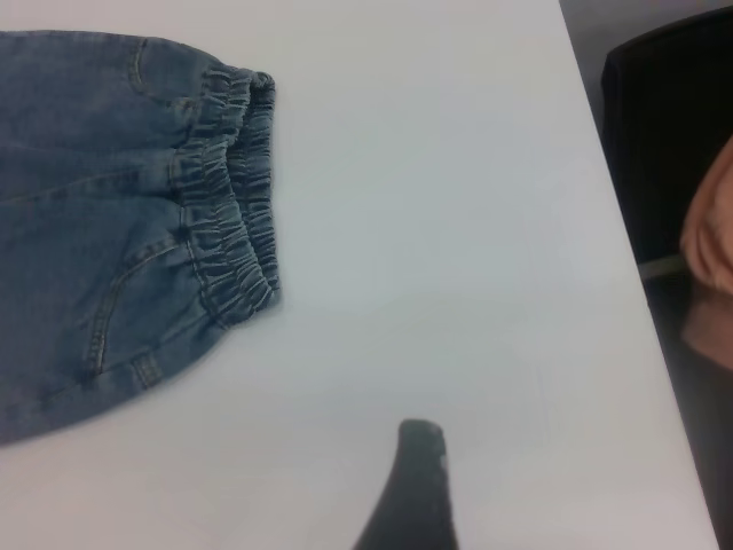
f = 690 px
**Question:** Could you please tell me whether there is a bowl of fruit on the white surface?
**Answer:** No, there is no bowl of fruit on the white surface.

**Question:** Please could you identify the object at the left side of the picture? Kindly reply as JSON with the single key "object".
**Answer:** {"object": "denim garment"}

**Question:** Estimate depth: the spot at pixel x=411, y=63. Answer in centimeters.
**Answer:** 58.4 cm

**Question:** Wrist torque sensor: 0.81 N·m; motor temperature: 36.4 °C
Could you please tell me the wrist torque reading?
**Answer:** The wrist torque reading is 0.81 N·m.

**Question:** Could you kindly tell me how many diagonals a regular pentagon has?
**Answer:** A regular pentagon has five diagonals.

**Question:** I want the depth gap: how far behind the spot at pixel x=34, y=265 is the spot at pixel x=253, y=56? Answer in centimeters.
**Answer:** 11.5 cm

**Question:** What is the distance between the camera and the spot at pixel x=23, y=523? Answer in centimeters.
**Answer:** 39.4 cm

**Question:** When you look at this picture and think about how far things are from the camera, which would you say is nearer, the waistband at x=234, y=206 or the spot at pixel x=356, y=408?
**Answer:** The spot at pixel x=356, y=408

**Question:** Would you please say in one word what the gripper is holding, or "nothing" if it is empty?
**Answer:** Nothing

